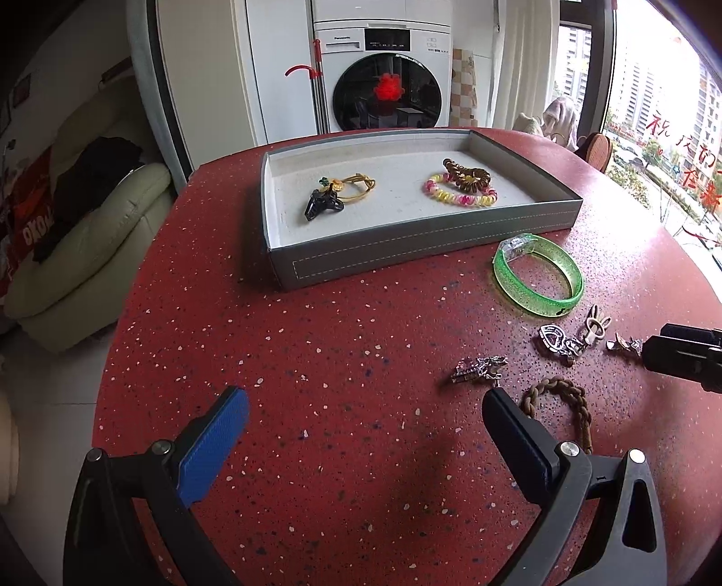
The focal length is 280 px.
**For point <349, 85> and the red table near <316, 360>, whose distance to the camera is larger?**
Point <349, 85>

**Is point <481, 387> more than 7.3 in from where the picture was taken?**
No

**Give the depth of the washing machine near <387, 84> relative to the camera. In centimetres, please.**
91.3 cm

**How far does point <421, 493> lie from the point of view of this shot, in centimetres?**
10.4 cm

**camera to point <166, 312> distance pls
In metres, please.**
0.182 m

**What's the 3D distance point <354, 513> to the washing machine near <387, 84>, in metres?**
1.335 m

